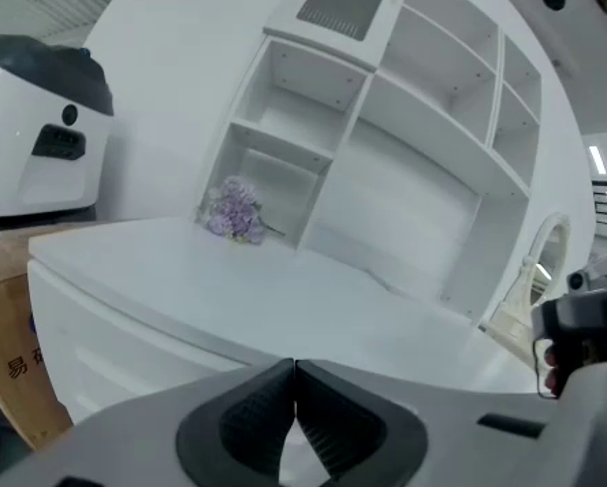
The spot at pixel (353, 97) is how far from the camera? 53.7 centimetres
More than 20 centimetres between the camera and the spot at pixel (190, 212)? True or false? true
Which of these is closer to the viewer: the spot at pixel (105, 194) or the spot at pixel (380, 356)? the spot at pixel (380, 356)
